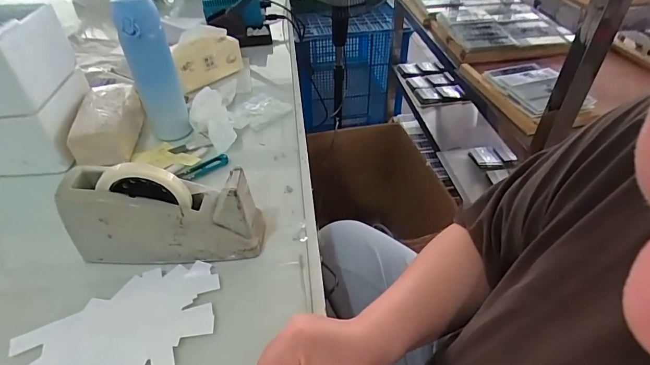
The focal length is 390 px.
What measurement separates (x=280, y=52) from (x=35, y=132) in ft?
2.099

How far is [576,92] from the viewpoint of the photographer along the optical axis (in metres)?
0.646

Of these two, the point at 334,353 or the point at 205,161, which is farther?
the point at 205,161

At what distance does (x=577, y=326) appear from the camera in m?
0.233

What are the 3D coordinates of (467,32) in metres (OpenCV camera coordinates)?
(0.410, -0.433, 1.121)

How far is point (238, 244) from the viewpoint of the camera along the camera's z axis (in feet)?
1.523

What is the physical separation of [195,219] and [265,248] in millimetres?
92

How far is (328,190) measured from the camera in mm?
1219

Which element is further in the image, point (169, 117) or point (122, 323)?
point (169, 117)

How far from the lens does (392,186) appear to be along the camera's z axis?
1.254 metres

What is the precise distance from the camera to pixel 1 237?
0.537m

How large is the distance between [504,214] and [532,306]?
103mm

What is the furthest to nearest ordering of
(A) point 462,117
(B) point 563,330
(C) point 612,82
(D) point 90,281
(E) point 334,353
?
(A) point 462,117 → (C) point 612,82 → (D) point 90,281 → (E) point 334,353 → (B) point 563,330

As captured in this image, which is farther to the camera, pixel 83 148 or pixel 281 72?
pixel 281 72

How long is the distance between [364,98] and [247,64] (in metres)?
1.115

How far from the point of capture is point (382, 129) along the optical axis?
112.1 centimetres

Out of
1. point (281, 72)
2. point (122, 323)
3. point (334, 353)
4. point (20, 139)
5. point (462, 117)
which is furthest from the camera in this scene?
point (462, 117)

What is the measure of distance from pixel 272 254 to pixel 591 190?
0.338m

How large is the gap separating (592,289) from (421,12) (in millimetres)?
1216

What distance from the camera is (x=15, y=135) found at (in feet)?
1.840

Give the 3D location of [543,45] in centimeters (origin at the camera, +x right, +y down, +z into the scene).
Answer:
(60.6, -38.0, 108.2)

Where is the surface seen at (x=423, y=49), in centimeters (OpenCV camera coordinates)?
(47.4, -63.7, 186.8)

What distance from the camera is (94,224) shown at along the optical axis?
435 millimetres
